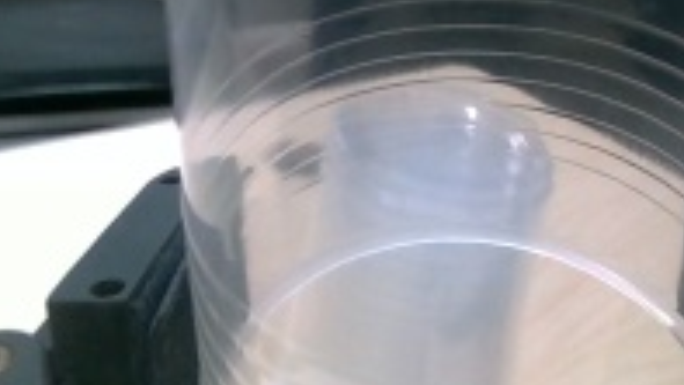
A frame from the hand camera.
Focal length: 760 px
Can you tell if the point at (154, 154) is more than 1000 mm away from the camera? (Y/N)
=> N.
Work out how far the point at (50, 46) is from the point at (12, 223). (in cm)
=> 80.3 cm.
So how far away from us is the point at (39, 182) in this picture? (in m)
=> 0.452 m.
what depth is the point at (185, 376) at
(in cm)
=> 7.9 cm.
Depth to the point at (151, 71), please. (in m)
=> 1.128 m.
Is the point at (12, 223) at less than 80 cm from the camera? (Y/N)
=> Y.
